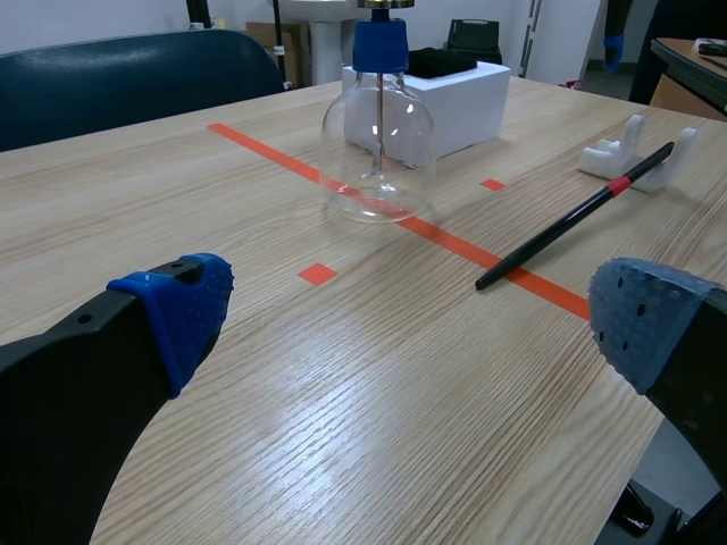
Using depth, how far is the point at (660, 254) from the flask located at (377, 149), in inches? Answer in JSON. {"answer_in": 9.1}
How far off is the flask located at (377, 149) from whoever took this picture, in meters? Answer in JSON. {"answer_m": 0.327}
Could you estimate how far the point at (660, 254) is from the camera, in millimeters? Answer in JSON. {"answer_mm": 341}
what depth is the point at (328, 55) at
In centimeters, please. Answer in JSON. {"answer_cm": 243.9}
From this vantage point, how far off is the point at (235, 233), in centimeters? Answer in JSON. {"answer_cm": 34.6}
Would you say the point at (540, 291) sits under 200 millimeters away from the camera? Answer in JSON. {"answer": false}
